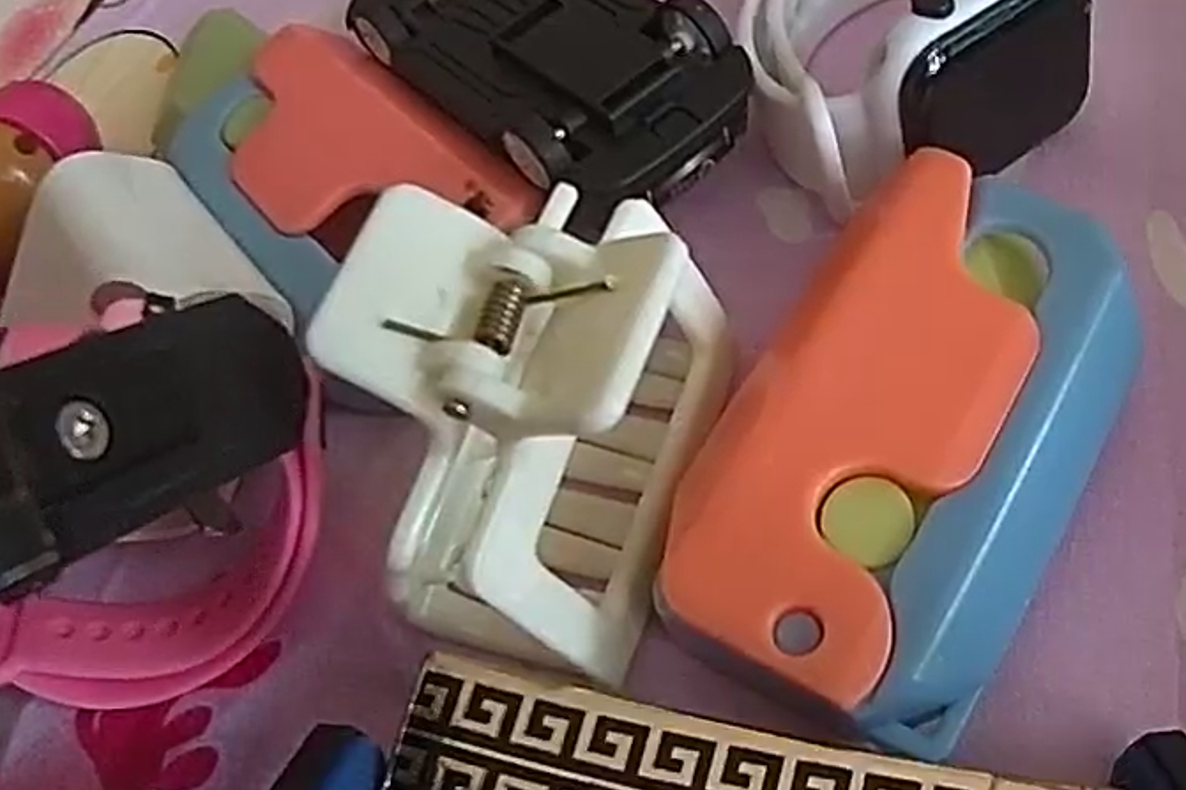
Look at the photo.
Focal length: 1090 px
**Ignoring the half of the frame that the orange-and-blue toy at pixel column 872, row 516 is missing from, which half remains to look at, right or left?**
right

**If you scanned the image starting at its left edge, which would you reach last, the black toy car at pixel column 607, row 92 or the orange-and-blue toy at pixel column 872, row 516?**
the orange-and-blue toy

